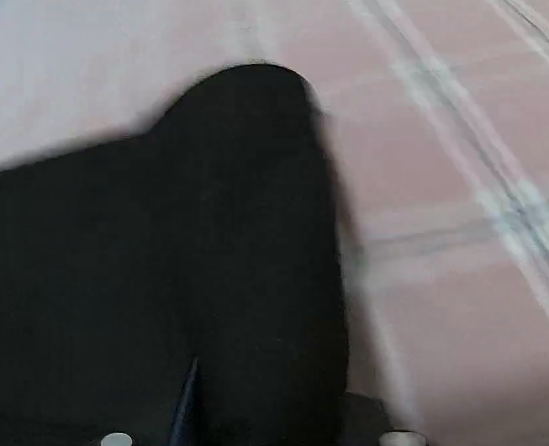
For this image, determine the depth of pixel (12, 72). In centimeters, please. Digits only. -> 37.3
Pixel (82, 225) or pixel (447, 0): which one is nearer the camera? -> pixel (82, 225)
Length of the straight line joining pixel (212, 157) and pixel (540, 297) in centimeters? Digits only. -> 12.7
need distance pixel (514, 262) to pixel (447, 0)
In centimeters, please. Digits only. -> 17.0
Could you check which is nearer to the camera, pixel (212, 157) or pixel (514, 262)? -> pixel (514, 262)
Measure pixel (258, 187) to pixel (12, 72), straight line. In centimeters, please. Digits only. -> 40.1
